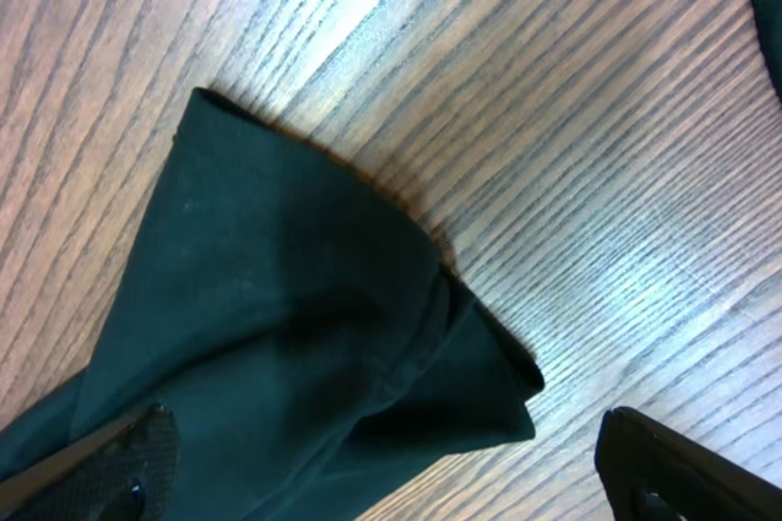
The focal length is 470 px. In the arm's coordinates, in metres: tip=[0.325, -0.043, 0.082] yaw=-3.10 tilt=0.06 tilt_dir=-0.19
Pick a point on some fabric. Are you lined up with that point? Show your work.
Fabric: at (330, 366)
Where the gripper would land: (402, 261)
Gap right in the image ≈ -0.027 m
Gap up in the image ≈ -0.043 m
Image right, in the arm's axes = (cos(yaw), sin(yaw)) = (cos(-3.10), sin(-3.10)) = (-0.999, -0.042)
Image up, in the arm's axes = (-sin(yaw), cos(yaw)) = (0.042, -0.999)
Move = gap right * image right + gap up * image up = -0.027 * (-0.999, -0.042) + (-0.043) * (0.042, -0.999) = (0.025, 0.044) m
Target = tip + move = (0.325, -0.043) + (0.025, 0.044) = (0.350, 0.001) m
Distance to move = sqrt(0.025^2 + 0.044^2) = 0.051 m
Lined up (within 0.02 m)? 0.051 >= 0.02, so no
